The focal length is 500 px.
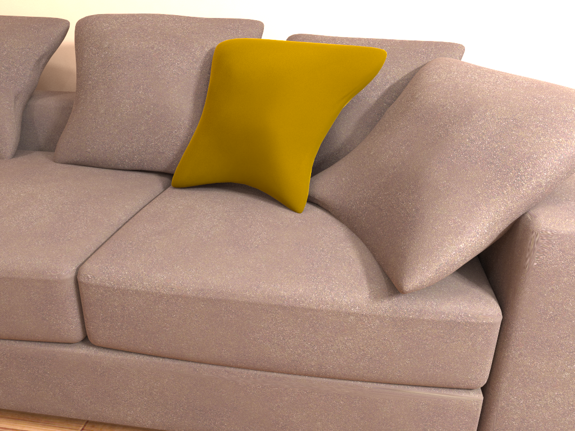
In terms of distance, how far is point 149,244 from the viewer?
1322 millimetres

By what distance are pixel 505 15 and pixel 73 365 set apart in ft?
7.03

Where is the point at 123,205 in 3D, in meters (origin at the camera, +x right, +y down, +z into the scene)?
(-0.52, -0.03, 1.58)

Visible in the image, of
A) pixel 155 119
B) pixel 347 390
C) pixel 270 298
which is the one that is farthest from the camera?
pixel 155 119

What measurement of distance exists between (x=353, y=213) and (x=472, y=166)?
365mm

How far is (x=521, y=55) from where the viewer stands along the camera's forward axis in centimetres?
221

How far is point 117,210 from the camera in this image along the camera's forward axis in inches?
60.5

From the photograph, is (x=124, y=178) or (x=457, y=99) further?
(x=124, y=178)

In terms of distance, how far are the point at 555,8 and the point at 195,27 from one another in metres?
1.52

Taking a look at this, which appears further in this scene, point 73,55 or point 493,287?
point 73,55

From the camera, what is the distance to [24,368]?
1364 millimetres

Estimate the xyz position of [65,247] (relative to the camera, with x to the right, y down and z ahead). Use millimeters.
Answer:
(-581, 84, 1302)

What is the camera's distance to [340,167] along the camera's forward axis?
150 cm

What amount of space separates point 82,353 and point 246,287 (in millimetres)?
508

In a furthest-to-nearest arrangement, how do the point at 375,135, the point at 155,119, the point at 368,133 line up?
the point at 155,119 > the point at 368,133 > the point at 375,135

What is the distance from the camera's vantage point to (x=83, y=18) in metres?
1.98

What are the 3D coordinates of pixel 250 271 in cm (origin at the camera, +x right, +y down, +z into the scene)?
(-9, 14, 120)

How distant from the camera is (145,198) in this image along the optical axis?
5.48 ft

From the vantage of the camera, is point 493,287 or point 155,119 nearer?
point 493,287

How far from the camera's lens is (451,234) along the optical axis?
106cm

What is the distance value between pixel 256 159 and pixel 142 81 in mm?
592

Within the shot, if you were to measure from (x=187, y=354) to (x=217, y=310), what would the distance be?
0.16 meters

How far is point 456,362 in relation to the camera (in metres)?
1.15
